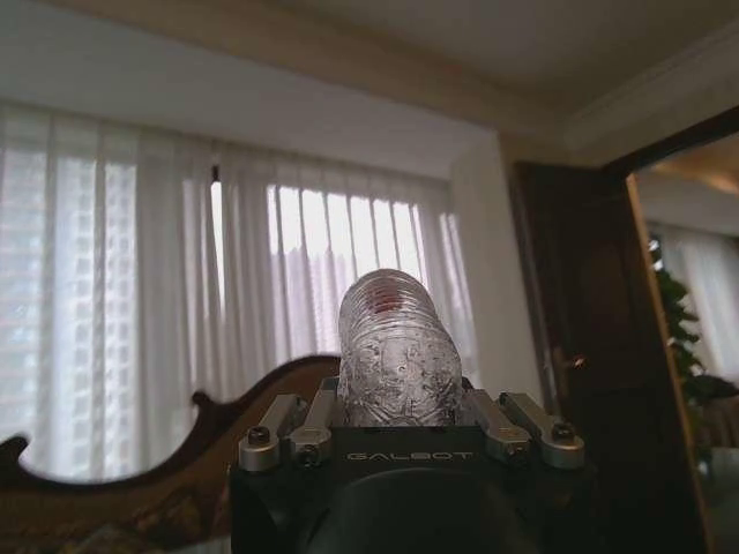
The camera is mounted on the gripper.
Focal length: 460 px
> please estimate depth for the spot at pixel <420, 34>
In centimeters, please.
208.2 centimeters.
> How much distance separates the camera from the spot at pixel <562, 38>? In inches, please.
86.0 inches.
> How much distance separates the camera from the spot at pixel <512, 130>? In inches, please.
103.5 inches.
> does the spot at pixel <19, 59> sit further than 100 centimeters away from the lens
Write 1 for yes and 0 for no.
1
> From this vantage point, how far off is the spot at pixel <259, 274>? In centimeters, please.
258.8 centimeters.
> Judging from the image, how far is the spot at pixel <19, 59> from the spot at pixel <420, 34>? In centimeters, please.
162.9 centimeters.
